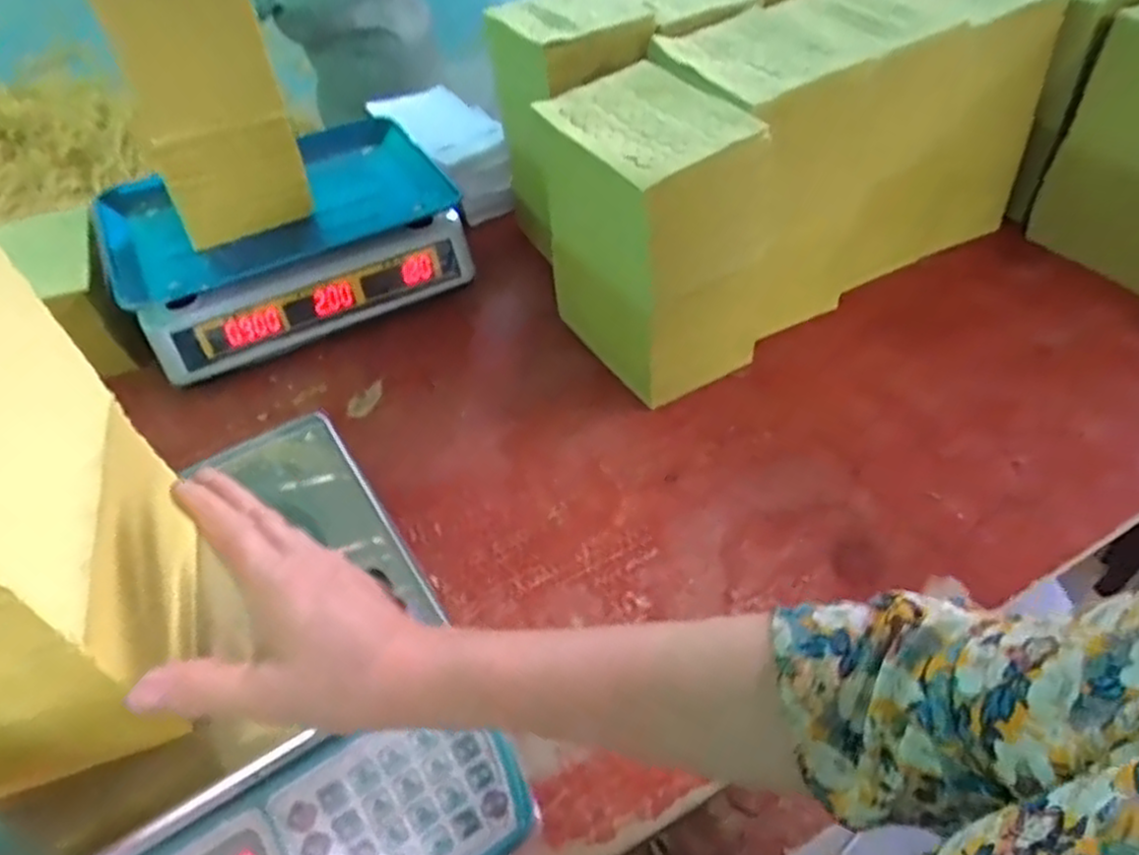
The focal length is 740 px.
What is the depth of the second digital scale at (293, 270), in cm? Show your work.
Endpoints: (113, 299), (454, 185)
Actual size ≈ 38.7 cm
Size in the image = √((454 − 113)² + (299 − 185)²) = 360 px
Distance from the camera = focal length × actual size / size in the image = 740 × 38.7 / 360 = 79.6 cm
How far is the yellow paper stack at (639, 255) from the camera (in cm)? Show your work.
Endpoints: (654, 63), (654, 407)
Actual size ≈ 31.0 cm
Size in the image = 407 − 63 = 344 px
Distance from the camera = focal length × actual size / size in the image = 740 × 31.0 / 344 = 66.7 cm
